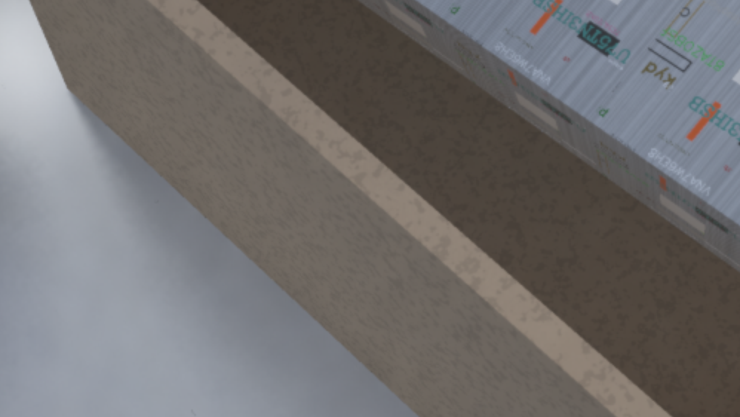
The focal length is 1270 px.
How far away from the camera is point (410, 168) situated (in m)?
0.648

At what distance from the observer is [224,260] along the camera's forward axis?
0.631m

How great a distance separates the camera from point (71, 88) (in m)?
0.649

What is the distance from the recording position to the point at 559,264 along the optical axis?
2.080ft

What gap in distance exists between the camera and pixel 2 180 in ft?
2.100

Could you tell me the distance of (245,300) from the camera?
62.4 cm

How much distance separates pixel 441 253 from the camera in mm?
405

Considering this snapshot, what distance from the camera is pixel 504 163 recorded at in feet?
2.136
